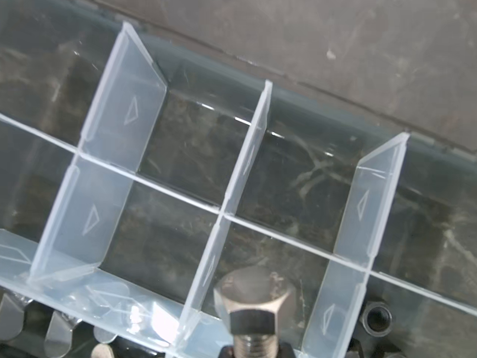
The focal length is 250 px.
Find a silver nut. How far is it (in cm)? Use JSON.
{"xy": [377, 318], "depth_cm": 16.1}
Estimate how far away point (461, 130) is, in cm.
17.6
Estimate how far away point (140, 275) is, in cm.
17.1
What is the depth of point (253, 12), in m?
0.180
